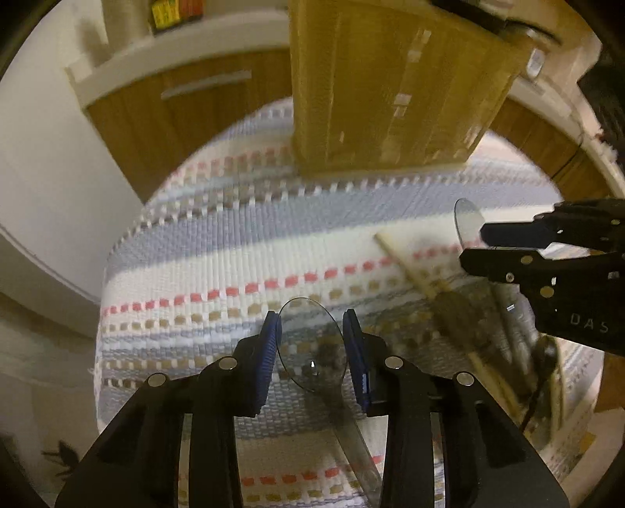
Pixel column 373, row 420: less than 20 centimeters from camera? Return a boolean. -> True
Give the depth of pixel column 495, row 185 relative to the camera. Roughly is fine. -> 20 centimeters.
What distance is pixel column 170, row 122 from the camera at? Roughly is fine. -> 29 centimeters.
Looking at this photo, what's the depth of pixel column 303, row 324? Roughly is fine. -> 14 centimeters.
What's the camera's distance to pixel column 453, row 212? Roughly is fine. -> 18 centimeters.
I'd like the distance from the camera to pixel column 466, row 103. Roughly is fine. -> 13 centimeters.
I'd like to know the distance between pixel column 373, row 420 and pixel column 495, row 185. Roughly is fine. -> 26 centimeters.
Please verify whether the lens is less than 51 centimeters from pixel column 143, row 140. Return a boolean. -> True
